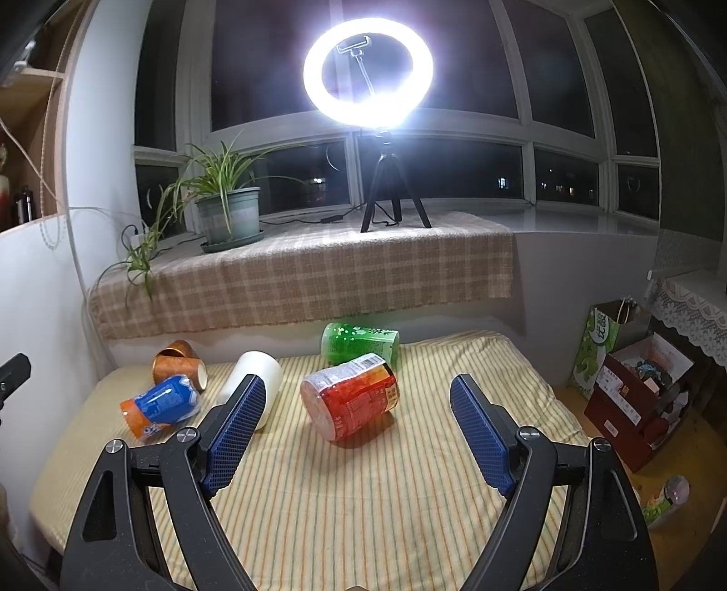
estimated 3D distance, the spot at pixel [549, 448] to the spot at pixel [565, 274] (cm)	60.5
sensor-to-spot at pixel [410, 498] distance (cm)	22.4
camera range to the spot at pixel [218, 98] (cm)	90.0
the spot at pixel [549, 448] depth estimate (cm)	6.1
the spot at pixel [346, 143] distance from viewpoint (cm)	103.3
